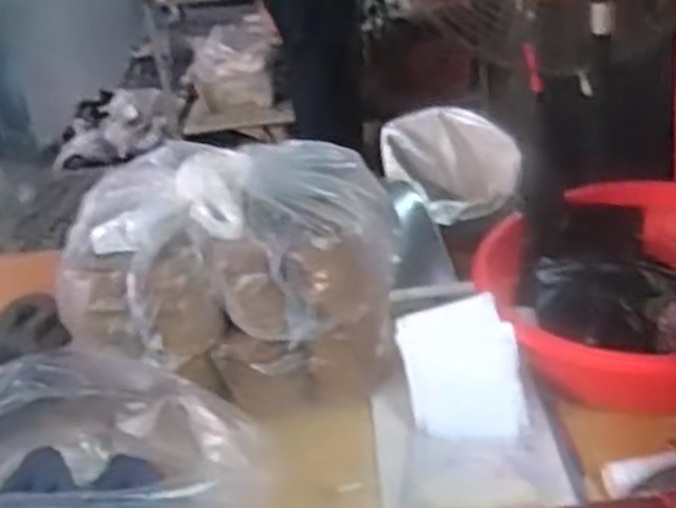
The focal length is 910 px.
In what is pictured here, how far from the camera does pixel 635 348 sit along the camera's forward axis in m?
1.078

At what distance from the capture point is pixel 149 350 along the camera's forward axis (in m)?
1.083

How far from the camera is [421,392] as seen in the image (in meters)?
1.053

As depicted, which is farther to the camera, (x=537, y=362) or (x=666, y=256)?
(x=666, y=256)

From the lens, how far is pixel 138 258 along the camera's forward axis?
106.7 centimetres

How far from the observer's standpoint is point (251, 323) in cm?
107.7

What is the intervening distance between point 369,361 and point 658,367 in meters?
0.351

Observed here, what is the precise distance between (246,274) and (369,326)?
0.163 metres

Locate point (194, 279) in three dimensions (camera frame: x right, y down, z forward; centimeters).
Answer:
(-16.6, 3.1, 106.9)

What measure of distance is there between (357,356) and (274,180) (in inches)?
9.44

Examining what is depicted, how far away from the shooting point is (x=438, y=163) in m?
2.670

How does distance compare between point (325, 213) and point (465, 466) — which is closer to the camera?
point (465, 466)

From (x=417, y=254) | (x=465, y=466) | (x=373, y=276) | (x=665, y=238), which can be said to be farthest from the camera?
(x=417, y=254)

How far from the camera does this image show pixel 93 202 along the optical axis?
122.7 centimetres

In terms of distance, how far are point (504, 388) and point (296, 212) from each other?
32.0 centimetres

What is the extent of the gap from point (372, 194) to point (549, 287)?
256 mm

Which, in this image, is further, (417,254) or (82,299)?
(417,254)

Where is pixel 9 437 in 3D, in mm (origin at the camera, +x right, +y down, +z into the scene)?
(-356, 200, 1001)

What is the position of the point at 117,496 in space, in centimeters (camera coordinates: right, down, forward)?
(-19.9, 22.0, 82.7)

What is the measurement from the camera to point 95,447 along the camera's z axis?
1063 mm

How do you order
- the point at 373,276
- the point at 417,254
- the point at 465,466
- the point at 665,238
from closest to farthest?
the point at 465,466, the point at 373,276, the point at 665,238, the point at 417,254

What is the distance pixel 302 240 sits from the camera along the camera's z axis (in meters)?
1.056

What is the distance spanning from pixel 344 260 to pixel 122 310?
263 mm
